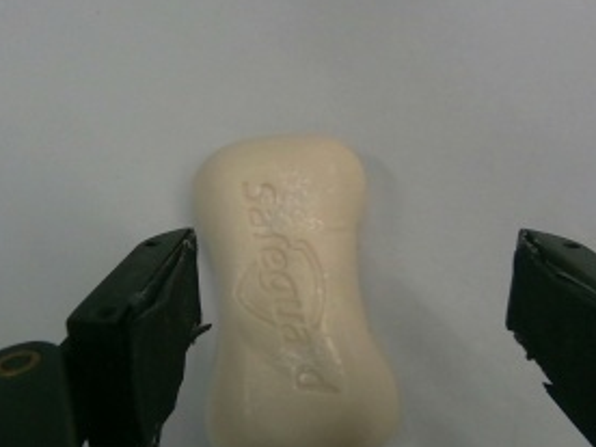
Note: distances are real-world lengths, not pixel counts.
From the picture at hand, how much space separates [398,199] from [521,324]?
0.074m

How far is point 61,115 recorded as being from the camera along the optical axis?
0.552ft

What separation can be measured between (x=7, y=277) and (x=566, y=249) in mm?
159

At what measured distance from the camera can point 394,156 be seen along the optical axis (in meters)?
0.160

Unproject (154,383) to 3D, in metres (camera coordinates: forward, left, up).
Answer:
(0.073, 0.022, -0.025)

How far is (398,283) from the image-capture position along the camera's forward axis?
149 mm

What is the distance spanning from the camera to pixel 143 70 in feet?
0.565

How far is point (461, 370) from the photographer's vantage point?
0.465 ft

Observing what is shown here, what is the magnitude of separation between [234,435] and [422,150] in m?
0.107

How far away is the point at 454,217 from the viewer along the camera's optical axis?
0.505ft

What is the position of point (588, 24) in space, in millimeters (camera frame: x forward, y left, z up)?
(171, -108, 74)

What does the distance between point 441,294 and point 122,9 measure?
0.508 feet

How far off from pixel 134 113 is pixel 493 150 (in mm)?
125

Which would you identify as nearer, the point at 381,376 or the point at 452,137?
the point at 381,376

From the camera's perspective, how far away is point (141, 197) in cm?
15.9

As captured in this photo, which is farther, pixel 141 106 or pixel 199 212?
pixel 141 106

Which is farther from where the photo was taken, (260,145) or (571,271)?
(260,145)

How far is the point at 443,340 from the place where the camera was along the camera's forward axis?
5.68 inches

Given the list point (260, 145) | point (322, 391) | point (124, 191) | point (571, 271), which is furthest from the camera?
point (124, 191)

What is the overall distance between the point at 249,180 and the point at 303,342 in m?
0.045

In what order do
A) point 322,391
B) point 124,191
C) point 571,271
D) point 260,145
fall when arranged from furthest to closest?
point 124,191
point 260,145
point 322,391
point 571,271

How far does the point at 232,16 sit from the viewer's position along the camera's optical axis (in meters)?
0.177

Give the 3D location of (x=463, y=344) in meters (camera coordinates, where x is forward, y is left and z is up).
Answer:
(0.144, -0.052, -0.038)
